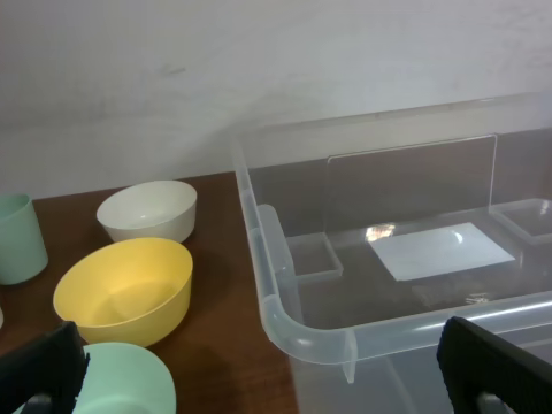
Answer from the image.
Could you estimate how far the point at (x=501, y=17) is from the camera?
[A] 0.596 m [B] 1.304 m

A

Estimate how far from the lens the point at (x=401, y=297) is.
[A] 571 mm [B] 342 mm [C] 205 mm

B

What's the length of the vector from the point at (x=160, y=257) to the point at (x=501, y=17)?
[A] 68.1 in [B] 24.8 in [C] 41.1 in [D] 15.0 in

B

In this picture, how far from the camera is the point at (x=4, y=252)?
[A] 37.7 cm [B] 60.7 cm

A

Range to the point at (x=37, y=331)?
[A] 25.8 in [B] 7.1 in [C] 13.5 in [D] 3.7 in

C

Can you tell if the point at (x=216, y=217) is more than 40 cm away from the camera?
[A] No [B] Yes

B

